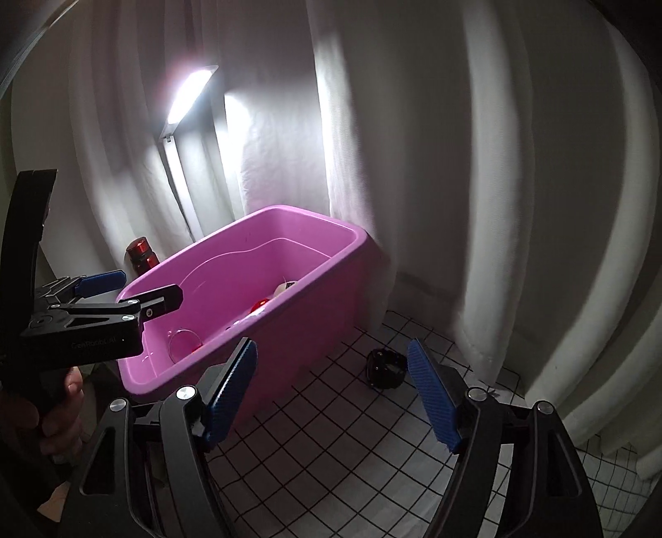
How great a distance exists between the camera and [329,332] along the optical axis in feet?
1.274

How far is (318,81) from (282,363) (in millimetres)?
378

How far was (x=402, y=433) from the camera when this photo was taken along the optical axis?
0.958 feet

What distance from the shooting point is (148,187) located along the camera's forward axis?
1.606ft

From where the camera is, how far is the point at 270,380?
32.2 cm

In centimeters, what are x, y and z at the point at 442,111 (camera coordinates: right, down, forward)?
(12.6, -19.4, 22.4)

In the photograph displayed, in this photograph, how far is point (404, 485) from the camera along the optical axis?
0.765 feet

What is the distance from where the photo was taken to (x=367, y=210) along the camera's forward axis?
31.6 centimetres

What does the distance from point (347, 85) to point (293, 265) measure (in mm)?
358

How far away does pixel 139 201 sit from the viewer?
513 mm

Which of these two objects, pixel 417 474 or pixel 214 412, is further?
pixel 417 474

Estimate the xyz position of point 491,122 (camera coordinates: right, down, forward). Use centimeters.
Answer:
(14.2, -14.2, 16.1)

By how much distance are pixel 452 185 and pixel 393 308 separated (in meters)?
0.267

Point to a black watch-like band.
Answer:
(384, 368)

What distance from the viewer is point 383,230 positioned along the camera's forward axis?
1.075ft

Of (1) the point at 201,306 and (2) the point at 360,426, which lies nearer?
(2) the point at 360,426

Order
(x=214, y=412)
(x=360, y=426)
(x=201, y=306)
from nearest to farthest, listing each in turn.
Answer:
(x=214, y=412) → (x=360, y=426) → (x=201, y=306)

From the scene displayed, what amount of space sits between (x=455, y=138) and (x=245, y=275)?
1.390ft
